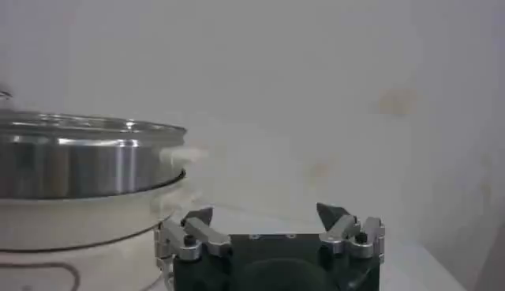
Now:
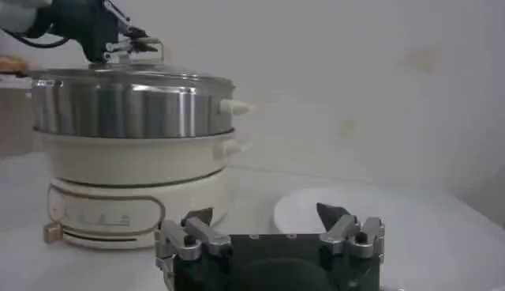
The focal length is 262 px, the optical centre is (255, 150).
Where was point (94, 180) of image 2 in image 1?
[1, 243]
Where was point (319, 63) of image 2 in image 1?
[293, 105]
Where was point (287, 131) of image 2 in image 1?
[258, 171]
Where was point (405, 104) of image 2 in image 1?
[378, 152]
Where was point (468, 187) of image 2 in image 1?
[439, 241]
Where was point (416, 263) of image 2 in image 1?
out of view
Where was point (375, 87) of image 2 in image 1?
[348, 133]
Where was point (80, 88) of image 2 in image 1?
out of view
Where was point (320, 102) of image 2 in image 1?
[293, 144]
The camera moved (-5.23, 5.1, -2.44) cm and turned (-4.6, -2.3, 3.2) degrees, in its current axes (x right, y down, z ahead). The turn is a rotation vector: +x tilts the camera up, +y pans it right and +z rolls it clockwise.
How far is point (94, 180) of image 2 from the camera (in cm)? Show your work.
Same point in image 1: (1, 243)
Lens distortion: small
Corrected for the turn = (1, 243) rotated by (4.6, 2.3, -3.2) degrees = (31, 230)
Disparity in x = 31 - 94 = -63 px
Pixels from centre = 31 - 255 = -224 px
Depth = (focal length * move right - pixels from centre * move ahead) / disparity = (262 * (-5.23) - (-224) * (-2.44)) / (-63) = (-1370.26 - 546.56) / (-63) = -1916.82 / (-63) = 30.4 cm
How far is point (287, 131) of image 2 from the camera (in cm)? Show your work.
Same point in image 1: (258, 171)
Lens distortion: small
Corrected for the turn = (258, 171) rotated by (4.6, 2.3, -3.2) degrees = (269, 149)
Disparity in x = 269 - 287 = -18 px
Pixels from centre = 269 - 255 = 14 px
Depth = (focal length * move right - pixels from centre * move ahead) / disparity = (262 * (-5.23) - 14 * (-2.44)) / (-18) = (-1370.26 - (-34.16)) / (-18) = -1336.1 / (-18) = 74.2 cm
